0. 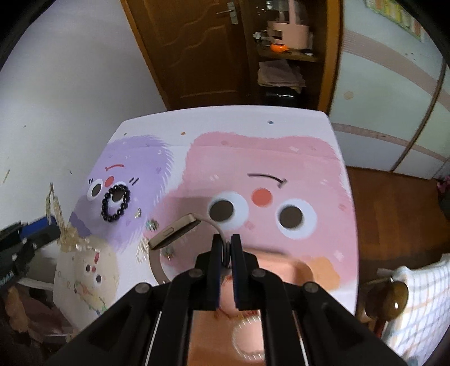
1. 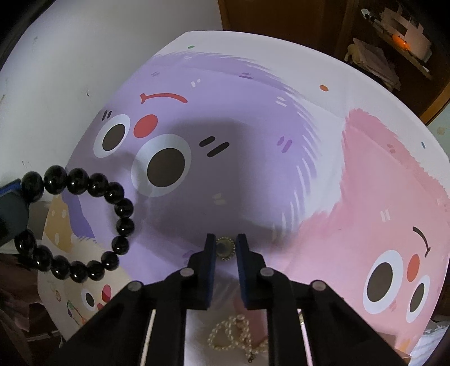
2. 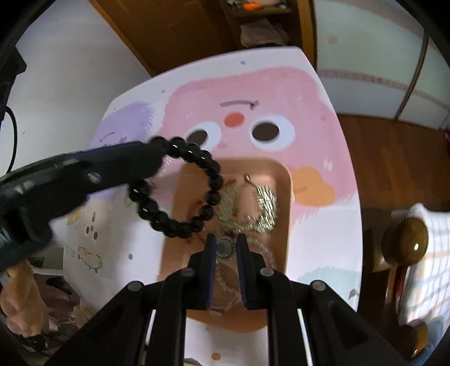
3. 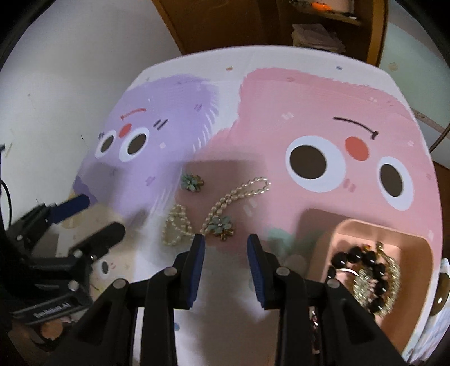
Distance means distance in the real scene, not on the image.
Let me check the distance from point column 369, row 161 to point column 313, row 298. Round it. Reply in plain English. Just about 17 cm.
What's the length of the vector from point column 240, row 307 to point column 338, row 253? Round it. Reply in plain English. My estimate is 10 cm.
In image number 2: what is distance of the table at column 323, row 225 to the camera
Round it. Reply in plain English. It's 18 cm away.
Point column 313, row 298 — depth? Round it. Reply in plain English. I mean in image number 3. Maybe 6 cm.
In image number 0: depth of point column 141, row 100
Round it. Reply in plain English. The camera is 115 cm from point column 141, row 100.
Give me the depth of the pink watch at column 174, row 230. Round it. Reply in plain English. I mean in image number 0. The depth is 13 cm.
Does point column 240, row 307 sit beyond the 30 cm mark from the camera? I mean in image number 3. no
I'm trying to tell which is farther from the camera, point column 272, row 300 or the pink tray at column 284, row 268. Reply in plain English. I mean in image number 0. The pink tray at column 284, row 268, it's more distant.
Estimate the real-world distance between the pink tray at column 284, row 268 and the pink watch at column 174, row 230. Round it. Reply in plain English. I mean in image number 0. My estimate is 17 cm.
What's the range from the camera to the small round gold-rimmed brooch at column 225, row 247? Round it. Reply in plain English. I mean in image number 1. 13 cm or so.
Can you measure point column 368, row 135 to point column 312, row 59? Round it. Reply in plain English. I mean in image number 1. Somewhere around 15 cm.
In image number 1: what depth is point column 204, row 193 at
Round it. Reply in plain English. That's 15 cm.
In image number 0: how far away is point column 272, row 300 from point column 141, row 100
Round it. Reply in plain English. It comes to 154 cm.
